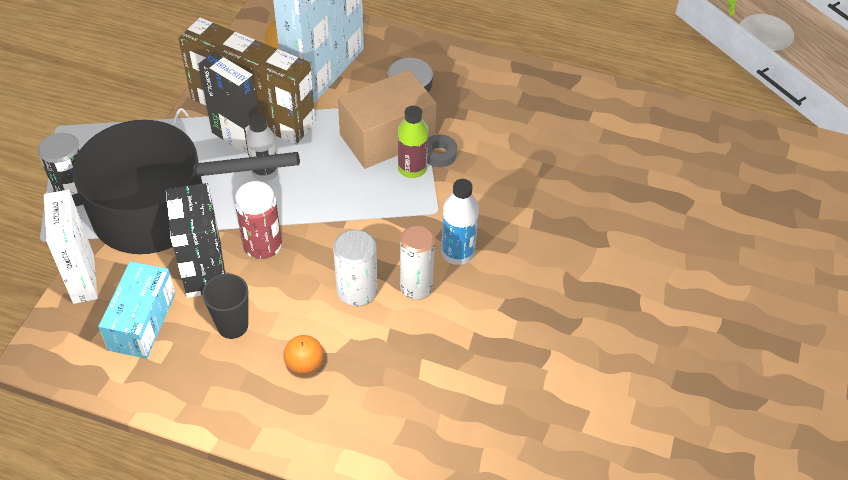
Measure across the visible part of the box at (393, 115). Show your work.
True span ≈ 17.9 cm
Edge pixels: (342, 136), (433, 99)
Span in pixels = √((433 - 342)² + (136 - 99)²) = 98 px
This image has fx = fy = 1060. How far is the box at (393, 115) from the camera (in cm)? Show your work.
Distance = focal length · true span / span in pixels = 1060 · 17.9 / 98 = 193.6 cm
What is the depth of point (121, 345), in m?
1.621
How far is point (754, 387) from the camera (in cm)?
162.9
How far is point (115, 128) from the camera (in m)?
1.780
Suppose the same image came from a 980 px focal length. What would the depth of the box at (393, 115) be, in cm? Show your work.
Distance = focal length · true span / span in pixels = 980 · 17.9 / 98 = 179.0 cm
